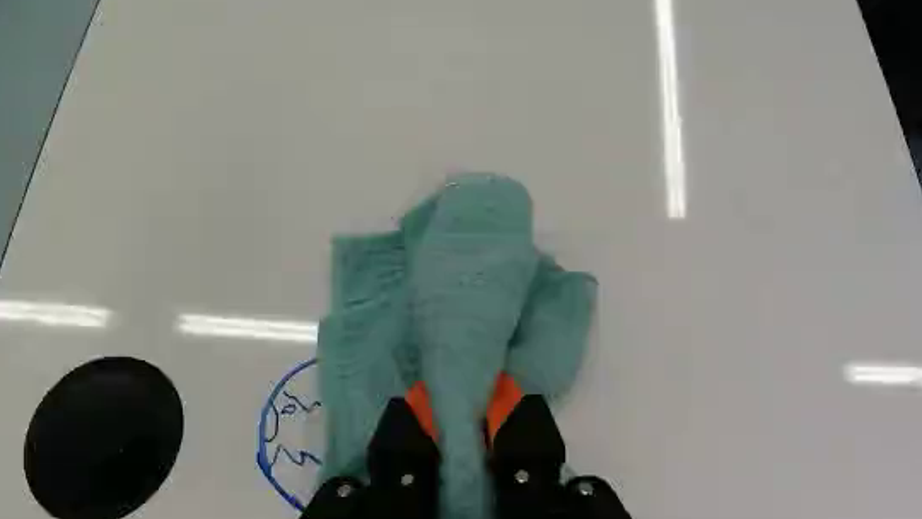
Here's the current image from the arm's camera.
[request] How much jaw opening does the black disc require? In mm, please.
[reply] 90
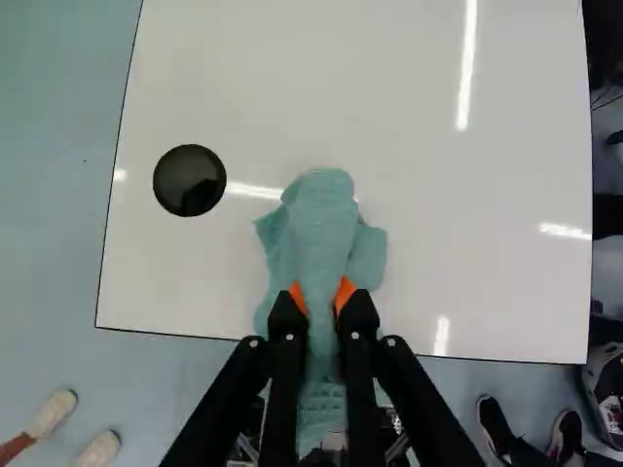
[request] How much jaw opening does the round black inset require? In mm, please.
[reply] 90
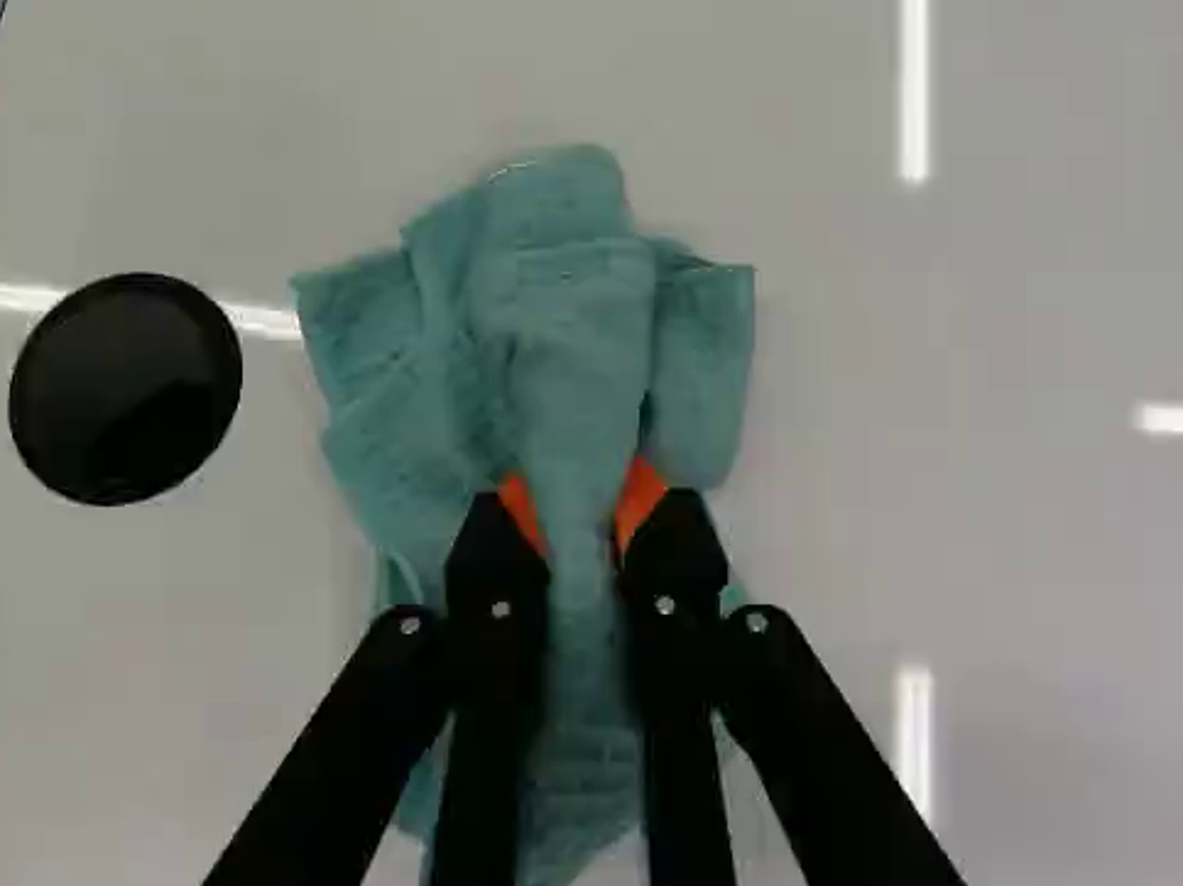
[request] How much jaw opening does the round black grommet require? In mm, please.
[reply] 93
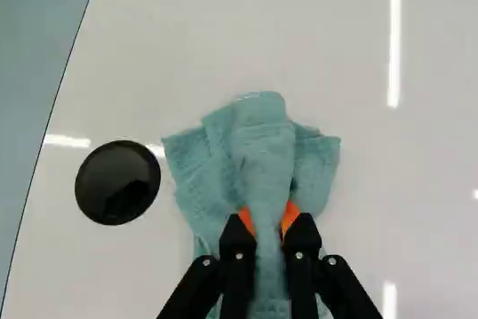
[request] How much jaw opening does the round black disc require? In mm, please.
[reply] 92
